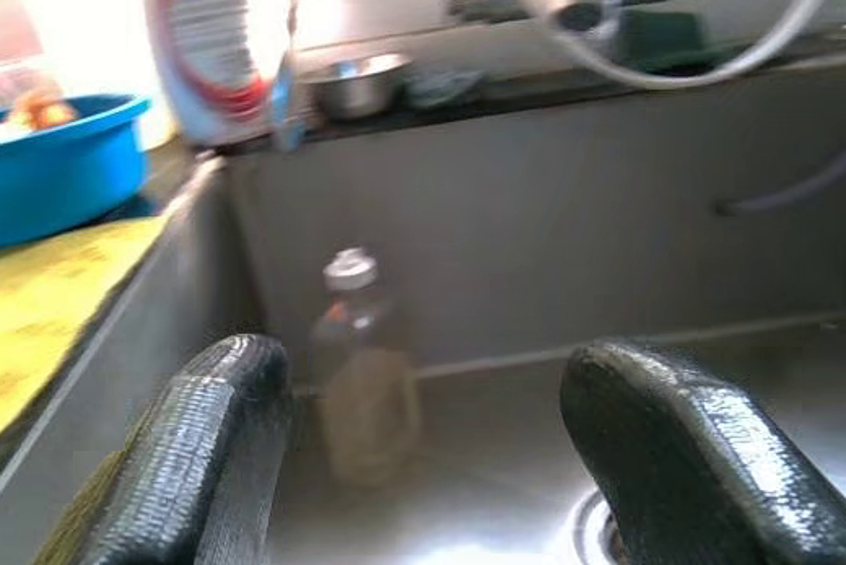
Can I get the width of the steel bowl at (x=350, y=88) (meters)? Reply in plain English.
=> Width-wise, the steel bowl at (x=350, y=88) comes in at 0.068m.
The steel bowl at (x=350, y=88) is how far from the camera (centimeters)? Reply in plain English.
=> The distance from the camera to the steel bowl at (x=350, y=88) is 47.0cm.
